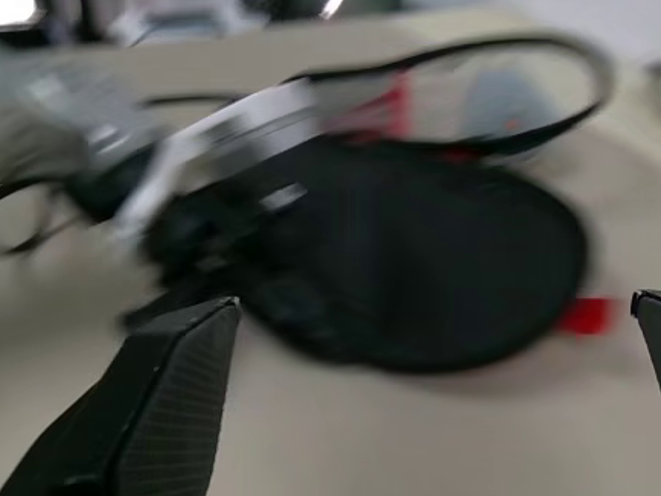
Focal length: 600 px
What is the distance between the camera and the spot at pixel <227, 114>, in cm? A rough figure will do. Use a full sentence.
Seen from the camera, the spot at pixel <227, 114> lies at a depth of 32 cm.
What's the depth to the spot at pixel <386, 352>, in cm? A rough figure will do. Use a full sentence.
Seen from the camera, the spot at pixel <386, 352> lies at a depth of 31 cm.
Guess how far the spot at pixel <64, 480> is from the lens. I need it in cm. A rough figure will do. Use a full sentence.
The range from the camera to the spot at pixel <64, 480> is 6 cm.
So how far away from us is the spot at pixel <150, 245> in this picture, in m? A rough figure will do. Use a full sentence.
The spot at pixel <150, 245> is at a depth of 0.32 m.
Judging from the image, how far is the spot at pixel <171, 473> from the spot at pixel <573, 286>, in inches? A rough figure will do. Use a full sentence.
The spot at pixel <573, 286> lies at a distance from the spot at pixel <171, 473> of about 13 in.
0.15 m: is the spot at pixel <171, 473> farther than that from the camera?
no
